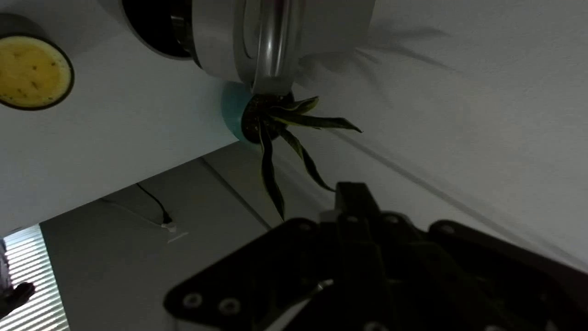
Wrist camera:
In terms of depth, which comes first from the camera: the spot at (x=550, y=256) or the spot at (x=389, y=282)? The spot at (x=389, y=282)
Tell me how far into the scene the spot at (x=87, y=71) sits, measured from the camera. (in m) About 0.510 m
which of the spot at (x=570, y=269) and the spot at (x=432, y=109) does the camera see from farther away The spot at (x=432, y=109)
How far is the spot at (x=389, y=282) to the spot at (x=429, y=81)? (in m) About 0.692 m
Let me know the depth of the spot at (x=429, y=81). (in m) About 0.702 m
